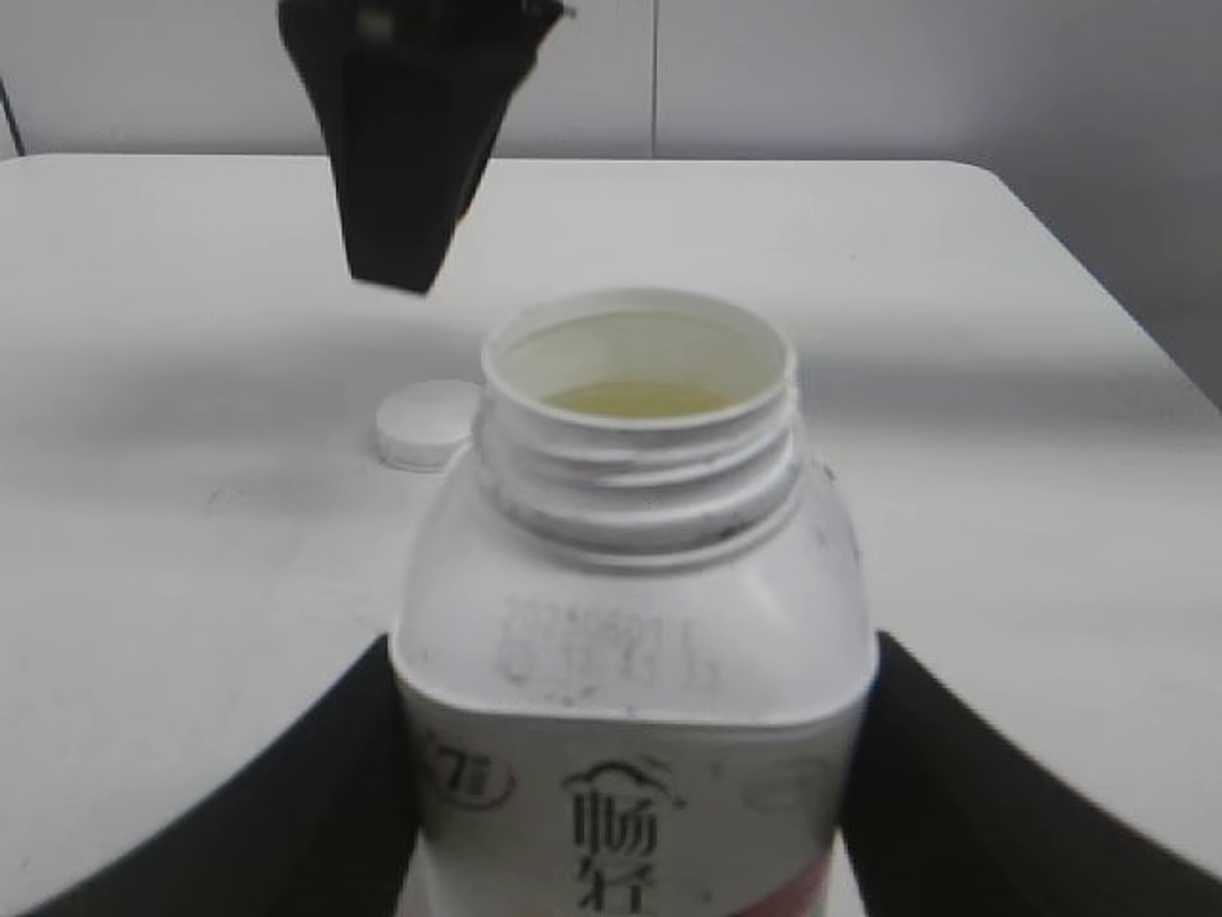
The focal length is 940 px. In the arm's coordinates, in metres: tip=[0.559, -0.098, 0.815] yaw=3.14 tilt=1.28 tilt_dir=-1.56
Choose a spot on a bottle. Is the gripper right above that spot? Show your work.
Bottle: pixel (634, 650)
Where the gripper would land: (632, 705)
Error right in the picture ~ 0.000 m
Error up in the picture ~ -0.010 m (measured parallel to the ground, though from here the point appears above the landing spot)
Picture right, in the arm's axes = (cos(yaw), sin(yaw)) = (cos(3.14), sin(3.14)) = (-1.000, 0.002)
Picture up, in the arm's axes = (-sin(yaw), cos(yaw)) = (-0.002, -1.000)
Move = error right * picture right + error up * picture up = 0.000 * (-1.000, 0.002) + (-0.010) * (-0.002, -1.000) = (0.000, 0.010) m
New position = tip + move = (0.559, -0.098) + (0.000, 0.010) = (0.559, -0.088) m
Distance to move = sqrt(0.000**2 + 0.010**2) = 0.010 m
Lined up (within 0.02 m)? 0.010 < 0.02, so yes
